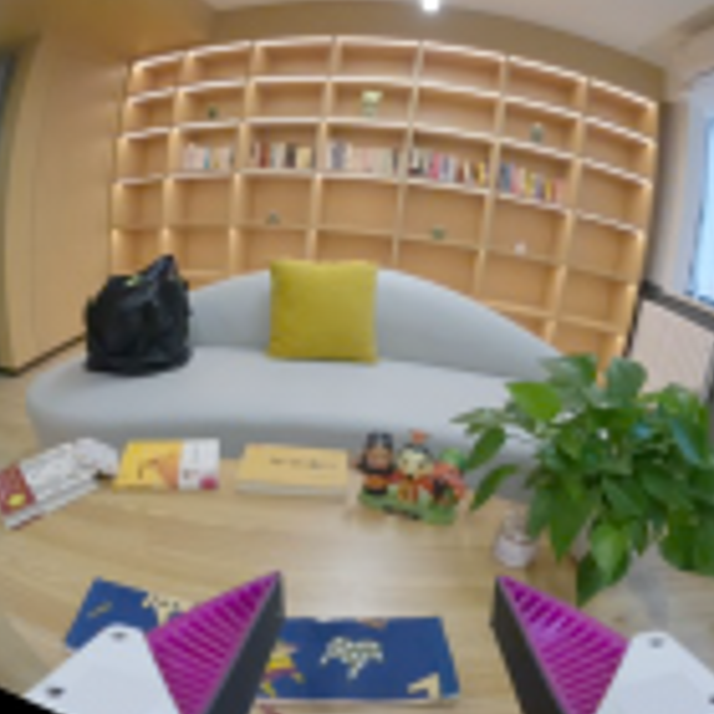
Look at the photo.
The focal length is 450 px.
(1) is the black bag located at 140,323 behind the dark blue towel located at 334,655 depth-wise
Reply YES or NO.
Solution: YES.
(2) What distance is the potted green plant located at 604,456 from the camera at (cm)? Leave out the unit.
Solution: 51.7
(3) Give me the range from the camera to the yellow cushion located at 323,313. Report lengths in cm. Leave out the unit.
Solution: 163.0
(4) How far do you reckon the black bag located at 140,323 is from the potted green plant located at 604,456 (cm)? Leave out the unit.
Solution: 129.8
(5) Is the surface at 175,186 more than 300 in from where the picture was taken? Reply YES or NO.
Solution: NO.
